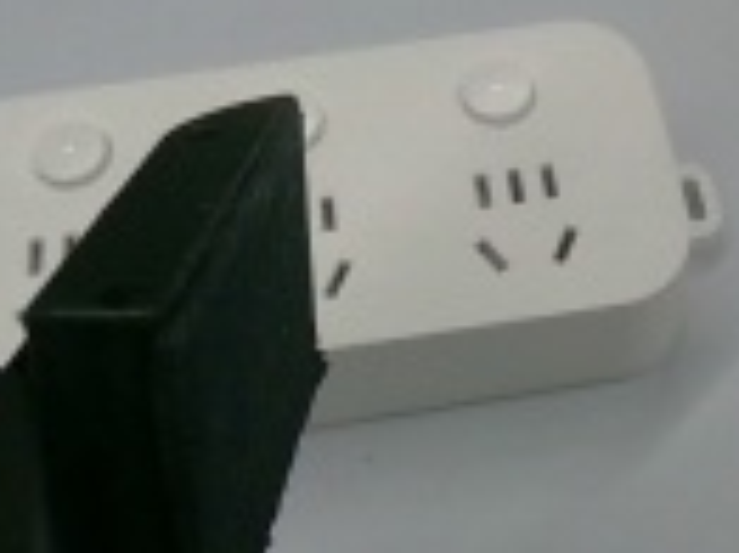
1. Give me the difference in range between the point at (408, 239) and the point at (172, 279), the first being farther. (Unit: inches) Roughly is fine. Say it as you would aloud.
Six inches.
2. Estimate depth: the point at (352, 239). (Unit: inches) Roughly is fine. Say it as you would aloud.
Nine inches.
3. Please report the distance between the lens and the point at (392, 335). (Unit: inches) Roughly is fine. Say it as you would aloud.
Nine inches.
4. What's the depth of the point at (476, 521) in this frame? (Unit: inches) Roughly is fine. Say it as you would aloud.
Nine inches.
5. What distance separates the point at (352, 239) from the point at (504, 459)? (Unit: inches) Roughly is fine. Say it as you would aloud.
Two inches.
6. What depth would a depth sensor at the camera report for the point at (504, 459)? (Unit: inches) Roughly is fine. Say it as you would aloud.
Ten inches.
